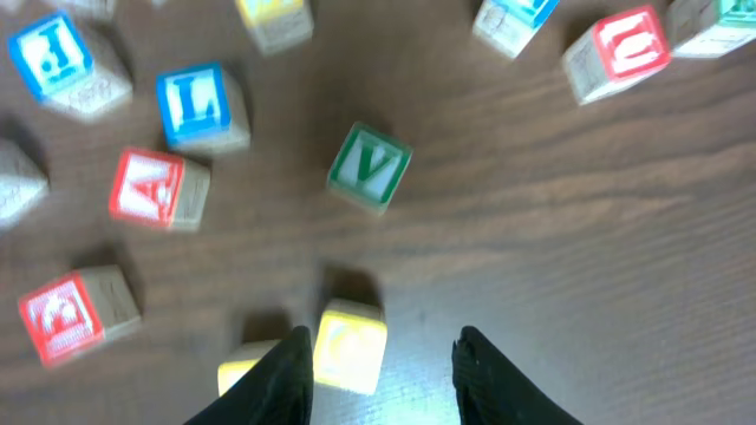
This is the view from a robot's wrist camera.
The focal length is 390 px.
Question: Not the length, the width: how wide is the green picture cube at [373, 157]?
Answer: 3.0 cm

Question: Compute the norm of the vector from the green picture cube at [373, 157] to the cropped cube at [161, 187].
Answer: 9.6 cm

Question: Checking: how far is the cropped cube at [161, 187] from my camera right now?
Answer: 17.0 cm

